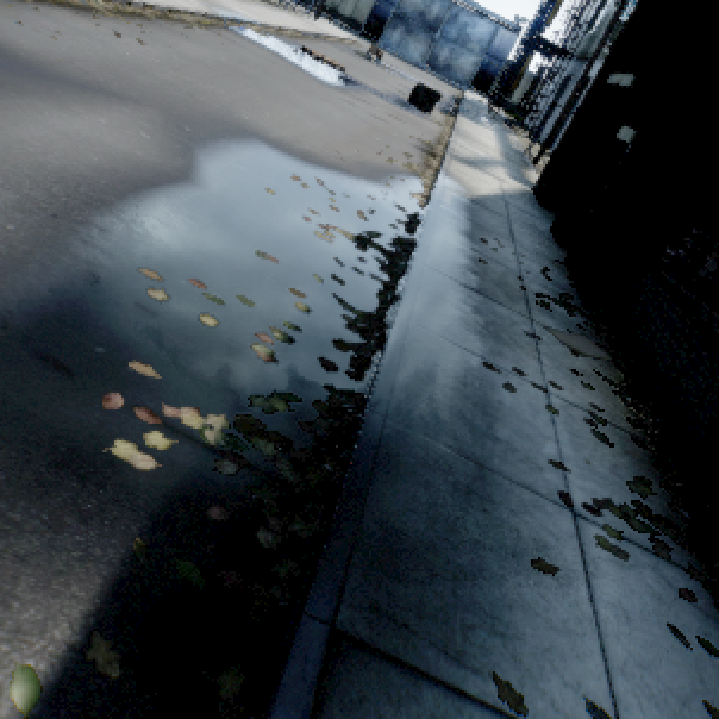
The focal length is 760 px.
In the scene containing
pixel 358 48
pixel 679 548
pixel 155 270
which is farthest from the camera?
pixel 358 48

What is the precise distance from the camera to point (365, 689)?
302 cm

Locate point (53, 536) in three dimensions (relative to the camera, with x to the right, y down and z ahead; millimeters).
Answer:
(-1220, 686, 3231)

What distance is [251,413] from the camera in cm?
464

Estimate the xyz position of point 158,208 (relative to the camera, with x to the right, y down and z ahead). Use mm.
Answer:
(-1790, -1380, 6774)

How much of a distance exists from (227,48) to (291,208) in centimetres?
1078

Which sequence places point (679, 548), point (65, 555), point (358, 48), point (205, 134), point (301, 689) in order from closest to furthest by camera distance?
point (301, 689) < point (65, 555) < point (679, 548) < point (205, 134) < point (358, 48)

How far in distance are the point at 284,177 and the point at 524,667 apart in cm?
740

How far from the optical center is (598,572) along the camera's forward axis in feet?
14.7

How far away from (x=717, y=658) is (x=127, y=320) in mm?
3947

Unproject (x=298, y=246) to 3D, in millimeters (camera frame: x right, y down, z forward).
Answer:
(-605, -1171, 7619)

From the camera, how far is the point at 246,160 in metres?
9.53

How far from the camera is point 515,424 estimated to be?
18.8 ft

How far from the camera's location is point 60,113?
25.6ft

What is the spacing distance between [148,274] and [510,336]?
3639 millimetres

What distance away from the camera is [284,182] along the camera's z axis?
373 inches

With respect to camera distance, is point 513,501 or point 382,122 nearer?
point 513,501

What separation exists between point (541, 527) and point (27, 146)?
5296mm

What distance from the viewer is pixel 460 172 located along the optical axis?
52.1 ft

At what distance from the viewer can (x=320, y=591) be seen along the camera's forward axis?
3.34 m

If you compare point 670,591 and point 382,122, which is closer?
point 670,591

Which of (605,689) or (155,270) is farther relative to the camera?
(155,270)

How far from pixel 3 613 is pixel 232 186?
6132 millimetres
